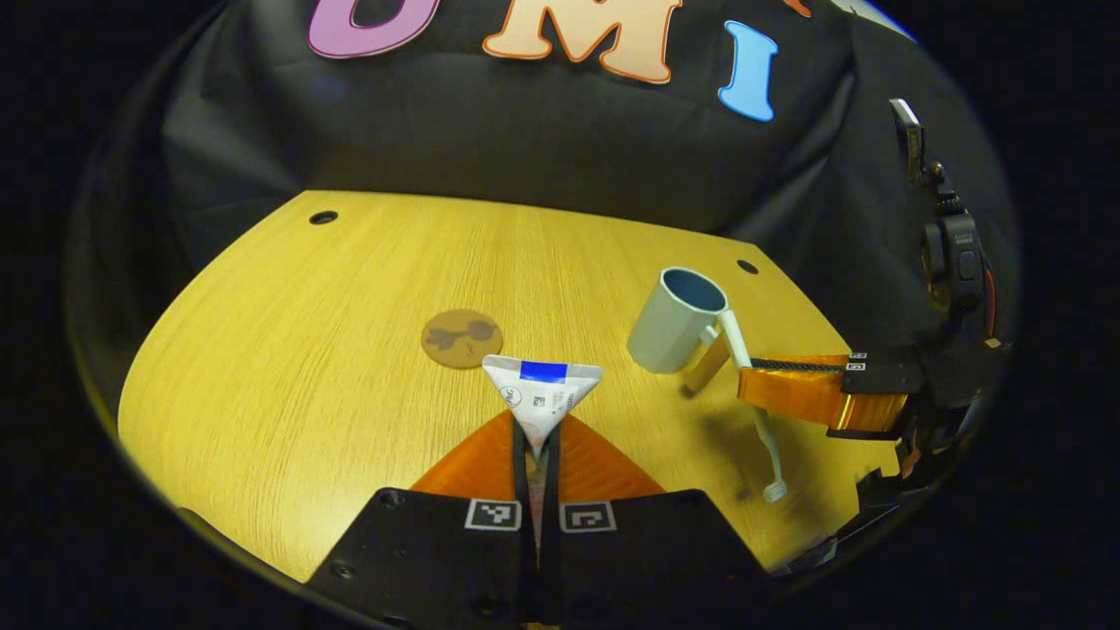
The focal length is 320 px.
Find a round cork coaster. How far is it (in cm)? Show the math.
Location: (459, 334)
Opposite edges: (422, 338), (502, 338)
Size in pixels = 502 − 422 = 80 px
Physical size ≈ 8.5 cm
Depth = focal length × physical size / size in pixels = 320 × 8.5 / 80 = 34.0 cm
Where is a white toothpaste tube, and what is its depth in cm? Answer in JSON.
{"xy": [544, 389], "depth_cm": 13.0}
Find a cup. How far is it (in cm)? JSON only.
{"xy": [687, 321], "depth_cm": 27.5}
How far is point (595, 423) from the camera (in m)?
0.264
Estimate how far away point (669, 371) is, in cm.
32.4
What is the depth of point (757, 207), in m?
0.663
